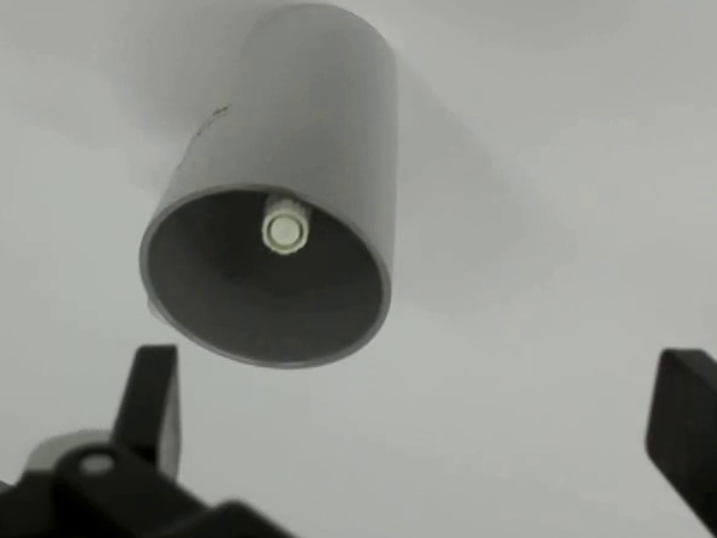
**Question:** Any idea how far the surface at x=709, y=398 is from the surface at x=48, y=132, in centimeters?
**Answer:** ~34.7 cm

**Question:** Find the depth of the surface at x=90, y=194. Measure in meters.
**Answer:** ~0.439 m

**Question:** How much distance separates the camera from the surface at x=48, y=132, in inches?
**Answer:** ~16.3 in

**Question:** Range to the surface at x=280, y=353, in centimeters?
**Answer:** ~31.6 cm

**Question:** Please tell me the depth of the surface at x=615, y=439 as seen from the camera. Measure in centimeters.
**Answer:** ~53.1 cm

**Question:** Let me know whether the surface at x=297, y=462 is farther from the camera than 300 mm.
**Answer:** Yes

